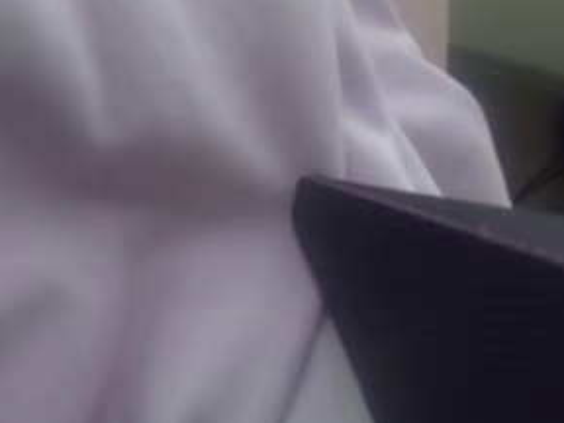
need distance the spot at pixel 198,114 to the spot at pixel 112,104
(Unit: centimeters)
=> 1.3 cm
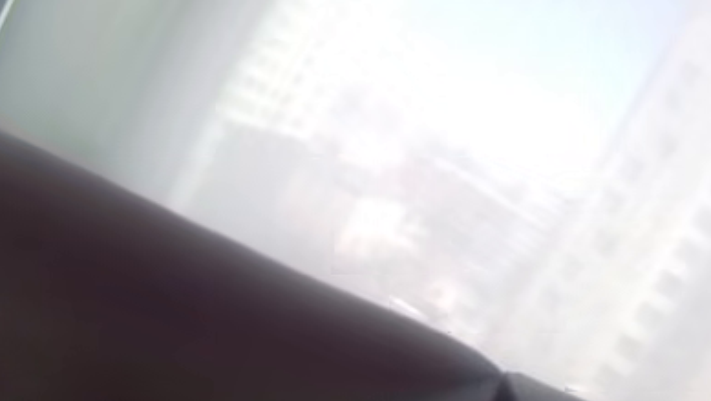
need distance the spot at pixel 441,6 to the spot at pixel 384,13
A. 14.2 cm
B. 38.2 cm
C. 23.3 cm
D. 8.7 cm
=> D.
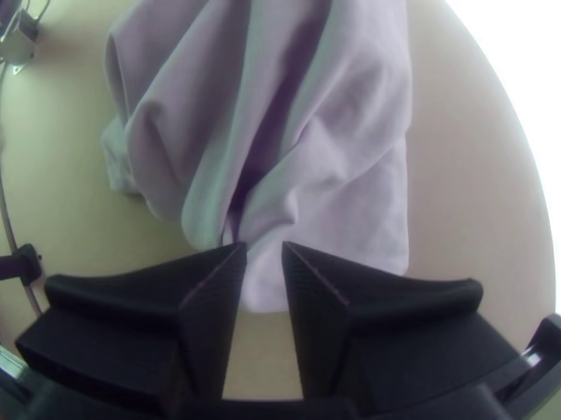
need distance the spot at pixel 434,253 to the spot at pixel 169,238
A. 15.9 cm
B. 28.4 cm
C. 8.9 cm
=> B.
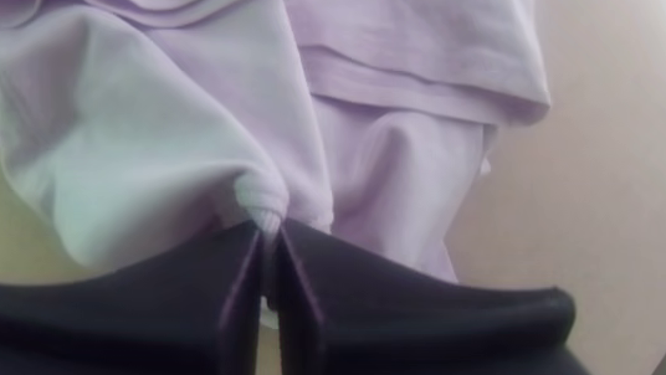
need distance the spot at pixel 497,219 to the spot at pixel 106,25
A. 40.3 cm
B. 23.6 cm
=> B.
